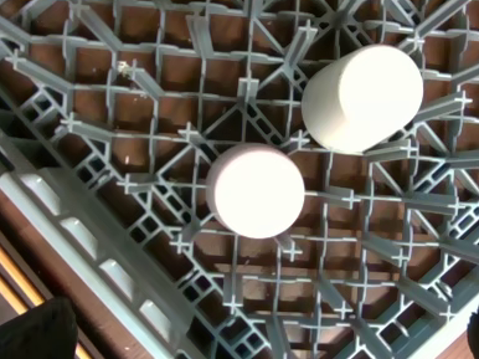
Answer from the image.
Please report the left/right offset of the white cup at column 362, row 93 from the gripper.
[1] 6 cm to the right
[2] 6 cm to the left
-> 1
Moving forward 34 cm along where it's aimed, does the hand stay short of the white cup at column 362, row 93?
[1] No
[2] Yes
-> 1
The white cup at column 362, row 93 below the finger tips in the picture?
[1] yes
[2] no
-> 2
